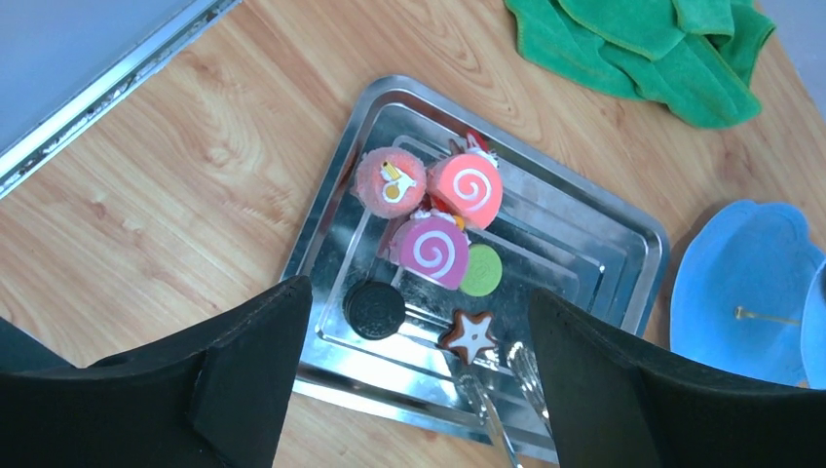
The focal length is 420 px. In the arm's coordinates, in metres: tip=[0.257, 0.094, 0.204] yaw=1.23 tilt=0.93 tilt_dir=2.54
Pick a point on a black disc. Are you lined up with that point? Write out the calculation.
Black disc: at (375, 310)
Going straight down, the gripper lands at: (339, 262)
Gap right in the image: about 0.027 m
Gap up in the image: about -0.036 m
Image right, in the arm's axes = (cos(yaw), sin(yaw)) = (cos(1.23), sin(1.23)) = (0.334, 0.942)
Image up, in the arm's axes = (-sin(yaw), cos(yaw)) = (-0.942, 0.334)
Move = gap right * image right + gap up * image up = 0.027 * (0.334, 0.942) + (-0.036) * (-0.942, 0.334) = (0.043, 0.013) m
New position = tip + move = (0.257, 0.094) + (0.043, 0.013) = (0.300, 0.107) m
Distance to move = sqrt(0.043^2 + 0.013^2) = 0.045 m
Lined up (within 0.02 m)? 0.045 >= 0.02, so no
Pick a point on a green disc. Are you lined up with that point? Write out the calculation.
Green disc: at (480, 270)
Going straight down, the gripper lands at: (339, 262)
Gap right in the image: about 0.120 m
Gap up in the image: about -0.005 m
Image right, in the arm's axes = (cos(yaw), sin(yaw)) = (cos(1.23), sin(1.23)) = (0.334, 0.942)
Image up, in the arm's axes = (-sin(yaw), cos(yaw)) = (-0.942, 0.334)
Move = gap right * image right + gap up * image up = 0.120 * (0.334, 0.942) + (-0.005) * (-0.942, 0.334) = (0.045, 0.111) m
New position = tip + move = (0.257, 0.094) + (0.045, 0.111) = (0.302, 0.205) m
Distance to move = sqrt(0.045^2 + 0.111^2) = 0.120 m
Lined up (within 0.02 m)? 0.120 >= 0.02, so no
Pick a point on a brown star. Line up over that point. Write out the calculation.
Brown star: at (468, 334)
Going straight down, the gripper lands at: (339, 262)
Gap right in the image: about 0.110 m
Gap up in the image: about -0.061 m
Image right, in the arm's axes = (cos(yaw), sin(yaw)) = (cos(1.23), sin(1.23)) = (0.334, 0.942)
Image up, in the arm's axes = (-sin(yaw), cos(yaw)) = (-0.942, 0.334)
Move = gap right * image right + gap up * image up = 0.110 * (0.334, 0.942) + (-0.061) * (-0.942, 0.334) = (0.094, 0.083) m
New position = tip + move = (0.257, 0.094) + (0.094, 0.083) = (0.351, 0.177) m
Distance to move = sqrt(0.094^2 + 0.083^2) = 0.125 m
Lined up before the move (within 0.02 m)? 0.125 >= 0.02, so no
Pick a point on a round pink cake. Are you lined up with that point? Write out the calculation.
Round pink cake: at (390, 179)
Going straight down, the gripper lands at: (339, 262)
Gap right in the image: about 0.030 m
Gap up in the image: about 0.063 m
Image right, in the arm's axes = (cos(yaw), sin(yaw)) = (cos(1.23), sin(1.23)) = (0.334, 0.942)
Image up, in the arm's axes = (-sin(yaw), cos(yaw)) = (-0.942, 0.334)
Move = gap right * image right + gap up * image up = 0.030 * (0.334, 0.942) + 0.063 * (-0.942, 0.334) = (-0.049, 0.049) m
New position = tip + move = (0.257, 0.094) + (-0.049, 0.049) = (0.208, 0.143) m
Distance to move = sqrt((-0.049)^2 + 0.049^2) = 0.069 m
Lined up (within 0.02 m)? 0.069 >= 0.02, so no
